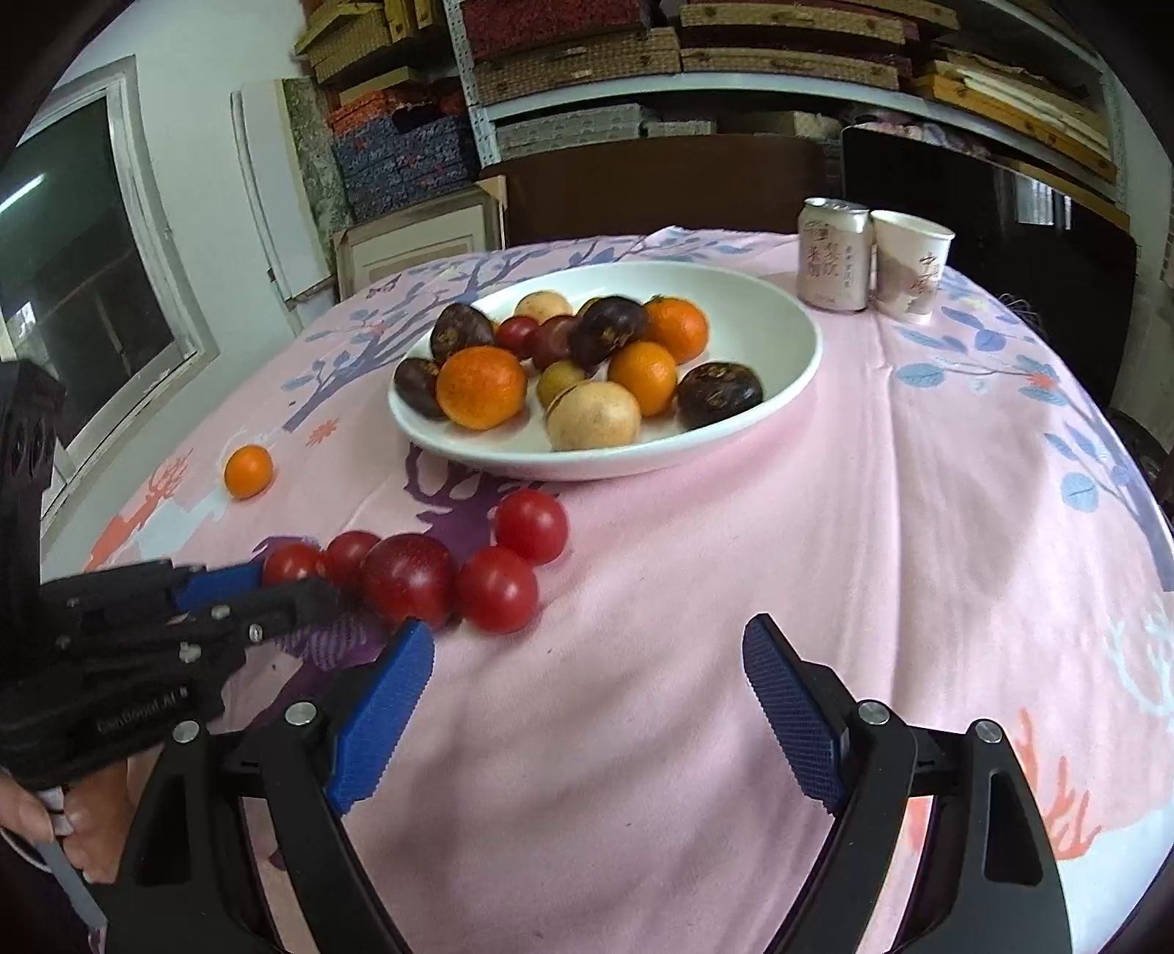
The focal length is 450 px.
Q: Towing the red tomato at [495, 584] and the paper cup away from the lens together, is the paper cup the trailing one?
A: No
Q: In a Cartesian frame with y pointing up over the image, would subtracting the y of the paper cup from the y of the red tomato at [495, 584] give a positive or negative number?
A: Negative
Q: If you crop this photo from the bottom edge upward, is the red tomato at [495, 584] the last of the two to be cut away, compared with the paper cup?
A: No
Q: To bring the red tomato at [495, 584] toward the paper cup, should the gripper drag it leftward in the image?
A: No
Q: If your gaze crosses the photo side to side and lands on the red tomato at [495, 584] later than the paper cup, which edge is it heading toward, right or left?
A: Left
